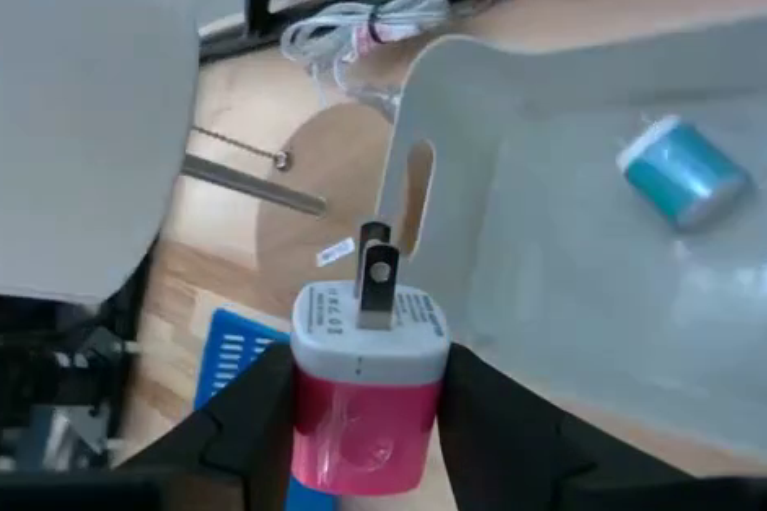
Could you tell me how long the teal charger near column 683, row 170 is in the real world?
approximately 44 mm

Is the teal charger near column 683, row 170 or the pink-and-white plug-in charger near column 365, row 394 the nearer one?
the pink-and-white plug-in charger

